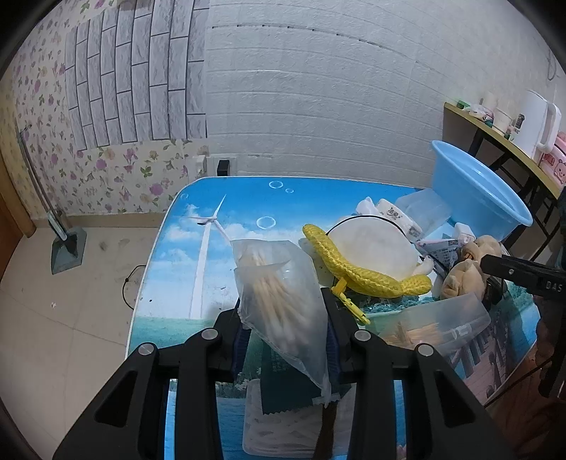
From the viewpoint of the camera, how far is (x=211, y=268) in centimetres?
19.1

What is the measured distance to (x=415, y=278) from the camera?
0.136 m

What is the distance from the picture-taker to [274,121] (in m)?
0.650

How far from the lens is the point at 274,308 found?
8.8cm

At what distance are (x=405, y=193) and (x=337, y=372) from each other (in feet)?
1.145

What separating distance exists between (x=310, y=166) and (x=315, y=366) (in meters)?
0.778

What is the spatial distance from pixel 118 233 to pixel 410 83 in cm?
145.6

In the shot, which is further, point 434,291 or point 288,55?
point 288,55

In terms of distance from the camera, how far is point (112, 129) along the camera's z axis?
22.13 inches

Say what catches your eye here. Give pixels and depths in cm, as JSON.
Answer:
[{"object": "printed table", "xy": [184, 248], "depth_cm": 20.4}]

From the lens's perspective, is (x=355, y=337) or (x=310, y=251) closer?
(x=355, y=337)

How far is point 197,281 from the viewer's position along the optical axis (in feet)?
0.587

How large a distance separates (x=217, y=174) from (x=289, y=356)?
2.388 ft

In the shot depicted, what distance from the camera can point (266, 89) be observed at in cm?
56.6

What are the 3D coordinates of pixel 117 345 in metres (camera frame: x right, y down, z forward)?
(-0.623, 0.405, 0.556)

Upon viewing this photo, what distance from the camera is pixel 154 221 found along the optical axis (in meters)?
0.908

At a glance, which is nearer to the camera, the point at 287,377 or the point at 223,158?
the point at 287,377

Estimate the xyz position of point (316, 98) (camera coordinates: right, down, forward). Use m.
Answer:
(0.104, -0.450, 0.596)
